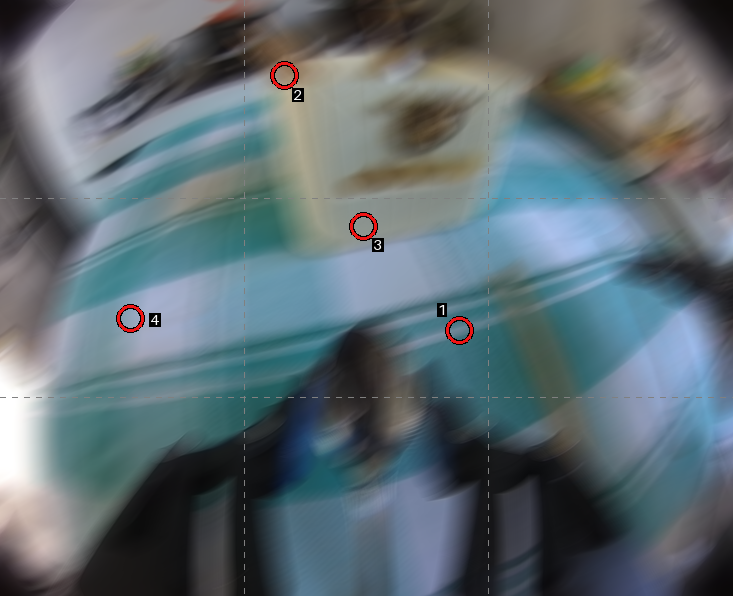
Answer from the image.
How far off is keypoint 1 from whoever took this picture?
17.1 cm
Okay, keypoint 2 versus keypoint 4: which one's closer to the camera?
Keypoint 2
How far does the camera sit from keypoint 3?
19.2 cm
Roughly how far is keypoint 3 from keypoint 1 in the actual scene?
9.5 cm
